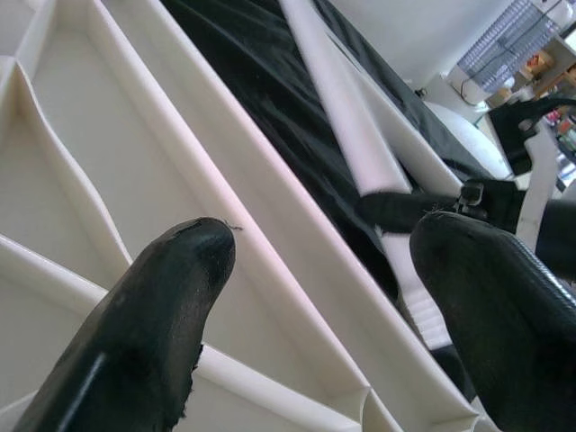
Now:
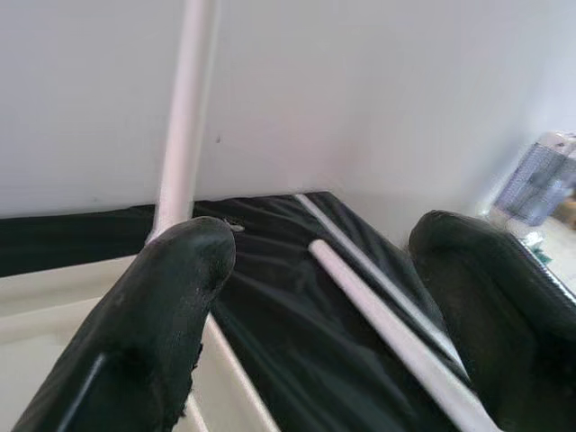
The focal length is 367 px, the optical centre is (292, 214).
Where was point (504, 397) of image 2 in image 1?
on the gripper
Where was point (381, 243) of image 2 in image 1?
[360, 49]
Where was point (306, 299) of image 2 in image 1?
[288, 65]
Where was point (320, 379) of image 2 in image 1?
[306, 133]
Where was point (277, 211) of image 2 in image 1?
out of view
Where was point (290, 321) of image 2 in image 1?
[272, 78]
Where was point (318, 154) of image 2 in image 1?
out of view
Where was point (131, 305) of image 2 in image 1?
on the gripper
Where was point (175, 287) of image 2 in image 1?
on the gripper
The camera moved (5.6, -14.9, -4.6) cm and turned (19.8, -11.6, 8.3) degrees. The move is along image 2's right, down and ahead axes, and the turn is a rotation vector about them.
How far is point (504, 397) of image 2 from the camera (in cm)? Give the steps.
In image 1: it moves with the camera, so can't triangulate
Depth ~ 6.6 cm
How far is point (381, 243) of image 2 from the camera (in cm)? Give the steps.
In image 1: (360, 49)
Lens distortion: small
Without the rotation = (360, 49) rotated by (-19.8, 11.6, -8.3) degrees = (416, 168)
Shift in y = 168 - 243 = -75 px
Pixels from centre = 168 - 214 = -46 px
Depth = (focal length * move down - pixels from centre * move ahead) / shift = (367 * (-14.9) - (-46) * (-4.6)) / (-75) = (-5468.3 - 211.6) / (-75) = -5679.9 / (-75) = 75.7 cm
